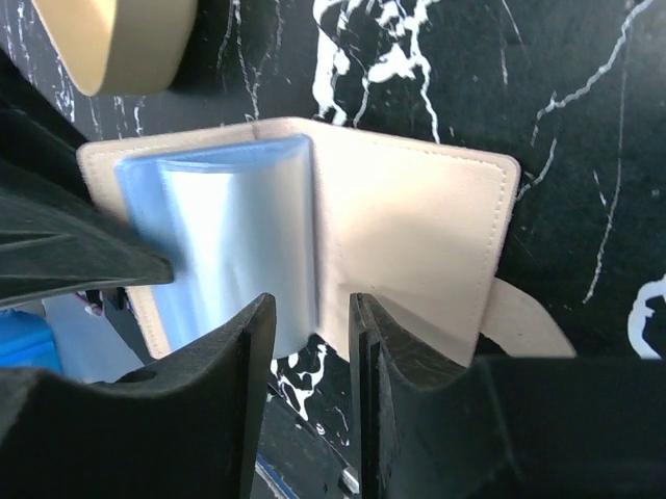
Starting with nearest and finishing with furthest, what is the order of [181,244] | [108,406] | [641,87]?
[108,406]
[641,87]
[181,244]

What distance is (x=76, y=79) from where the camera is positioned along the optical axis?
0.23 metres

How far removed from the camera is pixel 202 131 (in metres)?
0.15

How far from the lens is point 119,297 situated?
1.308 feet

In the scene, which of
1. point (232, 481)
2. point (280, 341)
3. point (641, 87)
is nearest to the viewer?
point (232, 481)

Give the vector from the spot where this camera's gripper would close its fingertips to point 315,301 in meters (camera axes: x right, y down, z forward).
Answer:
(0.000, 0.006, 0.044)

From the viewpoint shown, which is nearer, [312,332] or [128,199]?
[128,199]

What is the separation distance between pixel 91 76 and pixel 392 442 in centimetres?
26.0

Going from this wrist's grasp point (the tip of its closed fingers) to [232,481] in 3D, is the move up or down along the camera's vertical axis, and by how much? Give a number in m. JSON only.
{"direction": "down", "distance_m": 0.027}

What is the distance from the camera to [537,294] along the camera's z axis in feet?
0.42

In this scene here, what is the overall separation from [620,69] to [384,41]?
0.07m

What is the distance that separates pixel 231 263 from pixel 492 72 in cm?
10.5

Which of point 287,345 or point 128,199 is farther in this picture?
point 287,345

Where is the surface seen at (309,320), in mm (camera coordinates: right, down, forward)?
(-11, 30, 184)

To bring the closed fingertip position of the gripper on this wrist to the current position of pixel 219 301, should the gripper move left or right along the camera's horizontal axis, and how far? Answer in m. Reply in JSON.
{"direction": "left", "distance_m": 0.036}

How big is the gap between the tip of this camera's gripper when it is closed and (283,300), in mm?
21

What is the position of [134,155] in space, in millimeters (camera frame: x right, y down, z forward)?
(-68, -33, 138)

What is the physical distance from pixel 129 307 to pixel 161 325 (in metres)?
0.25

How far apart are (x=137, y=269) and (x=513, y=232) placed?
130 millimetres

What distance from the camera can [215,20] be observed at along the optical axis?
0.20 m

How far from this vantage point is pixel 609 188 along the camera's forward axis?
108 millimetres

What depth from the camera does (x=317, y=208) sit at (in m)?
0.17

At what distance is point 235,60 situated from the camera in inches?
7.74

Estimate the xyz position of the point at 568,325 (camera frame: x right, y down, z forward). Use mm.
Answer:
(72, 22, 124)

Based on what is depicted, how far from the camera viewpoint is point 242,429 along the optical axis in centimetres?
8.6

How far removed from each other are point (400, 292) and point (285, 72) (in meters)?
0.11
